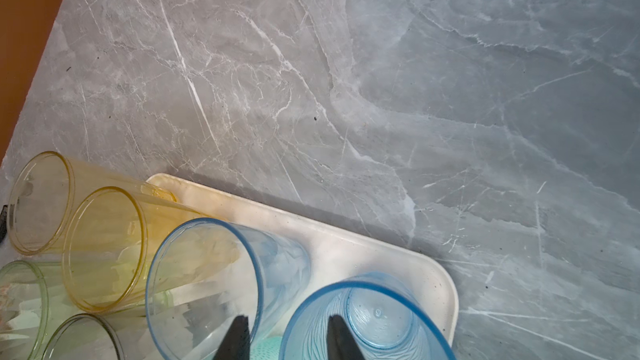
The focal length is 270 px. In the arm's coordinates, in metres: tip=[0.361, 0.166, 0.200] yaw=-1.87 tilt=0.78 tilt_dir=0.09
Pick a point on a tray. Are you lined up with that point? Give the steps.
Tray: at (345, 254)
Going straight down, the gripper lands at: (320, 304)
Gap right in the picture ≈ -0.009 m, ignoring height (the point only appears right of the landing spot because of the viewpoint)
Gap up in the picture ≈ 0.019 m
Picture right, in the arm's axes = (cos(yaw), sin(yaw)) = (cos(-1.87), sin(-1.87)) = (-0.295, -0.956)
Picture up, in the arm's axes = (-sin(yaw), cos(yaw)) = (0.956, -0.295)
Move = gap right · picture right + gap up · picture up = -0.009 · (-0.295, -0.956) + 0.019 · (0.956, -0.295) = (0.021, 0.003) m
Goal = tip + move = (0.361, 0.166) + (0.021, 0.003) = (0.382, 0.169) m
Length of the move = √(0.021² + 0.003²) = 0.021 m
Lined up (within 0.02 m)? 0.021 ≥ 0.02, so no
